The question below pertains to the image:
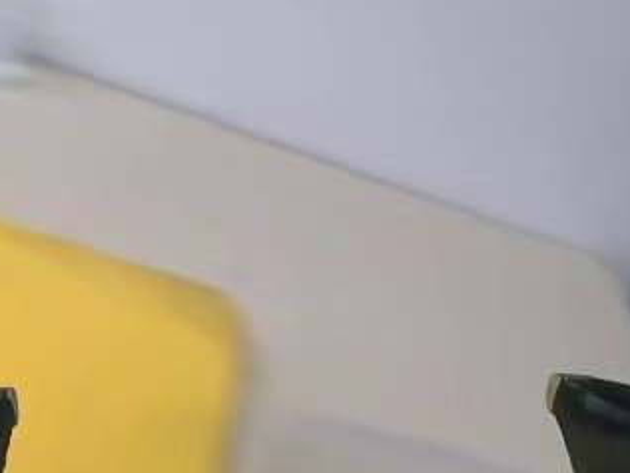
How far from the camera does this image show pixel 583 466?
9.8cm

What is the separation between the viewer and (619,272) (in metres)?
0.690

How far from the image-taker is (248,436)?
1.120 ft

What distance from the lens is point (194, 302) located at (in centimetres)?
40.8

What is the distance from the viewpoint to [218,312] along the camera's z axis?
0.407m

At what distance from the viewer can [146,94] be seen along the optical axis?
62.0cm

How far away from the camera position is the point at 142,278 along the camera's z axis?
1.333ft

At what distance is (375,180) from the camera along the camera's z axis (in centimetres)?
65.5

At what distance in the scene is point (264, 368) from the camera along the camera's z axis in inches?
15.41
